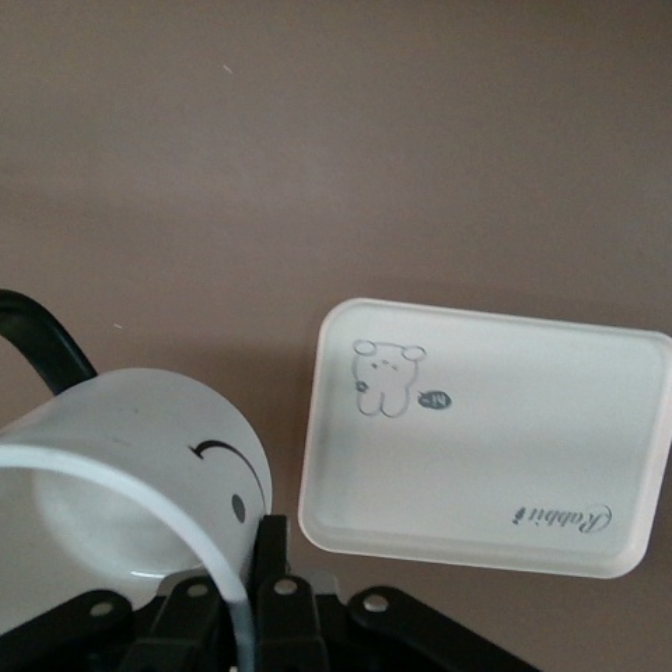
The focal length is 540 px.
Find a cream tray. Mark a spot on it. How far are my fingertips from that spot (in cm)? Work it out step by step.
Where the fingertips would meet: pixel (257, 547), depth ≈ 16.4 cm
Cream tray: pixel (497, 434), depth ≈ 46.2 cm
Ahead = object depth − fingertip depth = 46.2 − 16.4 = 29.8 cm
Right of the fingertips ≈ 18.7 cm
Down from the fingertips ≈ 1.7 cm
Distance = √(ahead² + right² + down²) = √(29.8² + 18.7² + 1.7²) = 35.2 cm
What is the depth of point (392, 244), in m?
0.44
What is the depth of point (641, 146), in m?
0.43
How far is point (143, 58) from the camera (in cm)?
41.7
